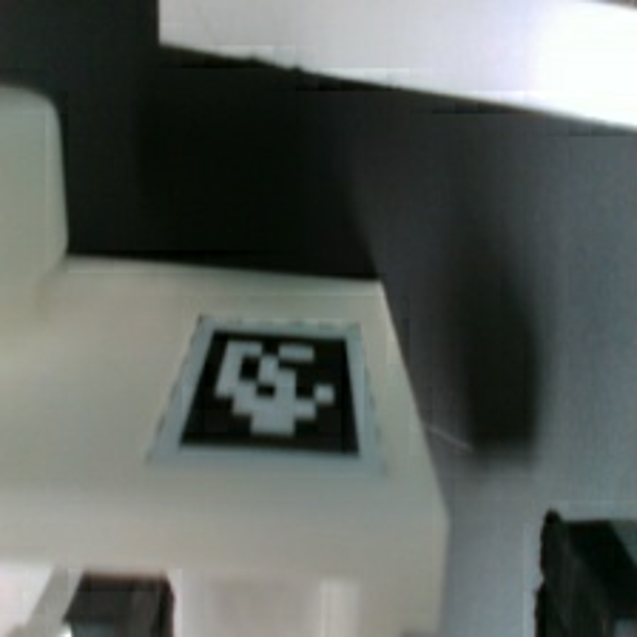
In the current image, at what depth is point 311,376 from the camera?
5.9 cm

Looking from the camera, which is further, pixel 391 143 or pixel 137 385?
pixel 391 143

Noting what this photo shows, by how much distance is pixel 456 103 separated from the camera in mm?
80

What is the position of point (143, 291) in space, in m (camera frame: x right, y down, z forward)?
(-0.029, -0.002, 0.073)

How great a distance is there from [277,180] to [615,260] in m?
0.065

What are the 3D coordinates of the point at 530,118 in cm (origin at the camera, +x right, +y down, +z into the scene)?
(3.7, -2.0, 8.1)

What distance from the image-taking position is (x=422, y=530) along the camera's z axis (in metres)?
0.043

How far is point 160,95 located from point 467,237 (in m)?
0.057

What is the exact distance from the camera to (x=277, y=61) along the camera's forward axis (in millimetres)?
77

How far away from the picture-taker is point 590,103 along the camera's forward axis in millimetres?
80

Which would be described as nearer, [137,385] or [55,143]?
[137,385]

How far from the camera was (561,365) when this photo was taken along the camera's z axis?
0.090 meters

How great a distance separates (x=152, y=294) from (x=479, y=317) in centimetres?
6.0

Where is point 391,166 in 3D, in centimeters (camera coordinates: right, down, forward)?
(1.2, -1.5, 8.1)

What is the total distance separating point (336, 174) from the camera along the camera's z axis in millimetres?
81

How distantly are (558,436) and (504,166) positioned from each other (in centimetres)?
3.5

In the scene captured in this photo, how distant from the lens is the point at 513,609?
0.327 feet

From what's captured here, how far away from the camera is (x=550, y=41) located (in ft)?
0.254

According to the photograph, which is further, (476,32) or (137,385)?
(476,32)

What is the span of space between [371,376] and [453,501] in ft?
0.142
